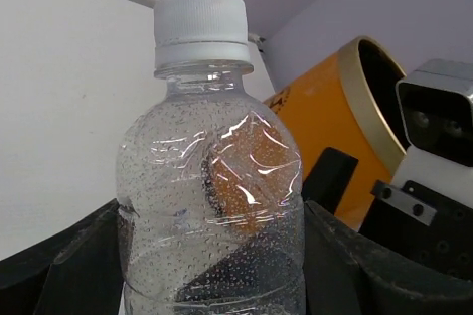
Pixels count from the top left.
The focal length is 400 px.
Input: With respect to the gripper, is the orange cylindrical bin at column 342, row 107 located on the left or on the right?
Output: For the orange cylindrical bin at column 342, row 107, it's right.
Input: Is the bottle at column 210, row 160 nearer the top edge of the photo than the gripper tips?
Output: Yes.
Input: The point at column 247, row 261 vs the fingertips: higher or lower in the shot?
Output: In the shot, the point at column 247, row 261 appears lower than the fingertips.
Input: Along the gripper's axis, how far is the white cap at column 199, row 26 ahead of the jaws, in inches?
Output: Something like 0.9 inches.
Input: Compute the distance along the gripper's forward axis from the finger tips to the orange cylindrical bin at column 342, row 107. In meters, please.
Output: Estimated 0.241 meters.
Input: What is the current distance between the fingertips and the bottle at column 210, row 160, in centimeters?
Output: About 4.2 centimeters straight-line.
